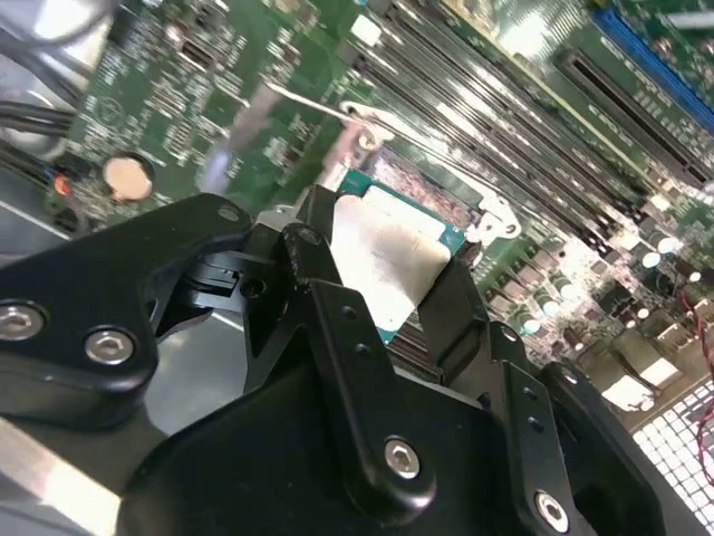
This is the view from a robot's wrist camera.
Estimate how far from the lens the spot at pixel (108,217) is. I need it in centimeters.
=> Somewhere near 21.2 centimeters.
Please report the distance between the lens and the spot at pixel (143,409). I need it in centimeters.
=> 6.5 centimeters from the camera.
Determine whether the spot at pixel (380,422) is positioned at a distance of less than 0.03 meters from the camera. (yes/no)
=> No
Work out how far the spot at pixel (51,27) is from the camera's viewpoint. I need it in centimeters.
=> 18.6 centimeters, roughly.
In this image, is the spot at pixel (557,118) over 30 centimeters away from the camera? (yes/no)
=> No
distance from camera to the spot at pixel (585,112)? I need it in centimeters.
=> About 19.0 centimeters from the camera.
